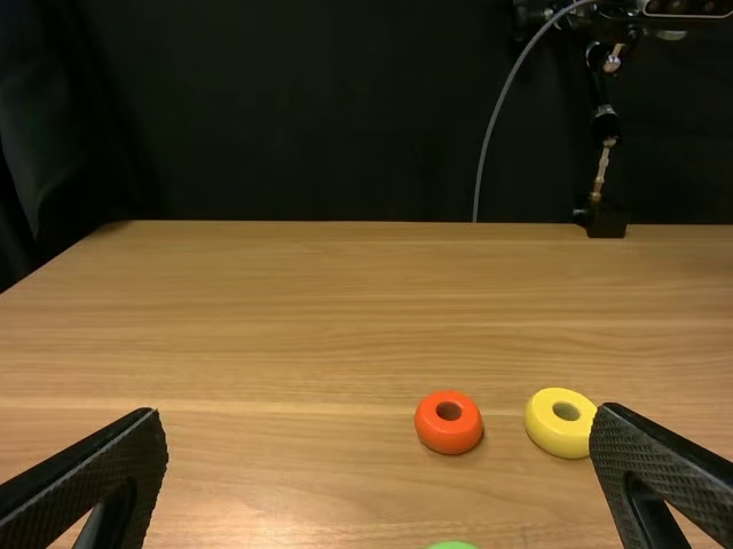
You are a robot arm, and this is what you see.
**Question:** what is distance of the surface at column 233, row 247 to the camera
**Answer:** 55.8 centimetres

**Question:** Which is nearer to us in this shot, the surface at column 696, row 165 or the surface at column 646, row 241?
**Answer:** the surface at column 646, row 241

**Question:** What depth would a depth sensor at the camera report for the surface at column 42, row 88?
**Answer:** 51.1 centimetres

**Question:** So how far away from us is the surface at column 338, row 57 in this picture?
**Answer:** 60.0 centimetres

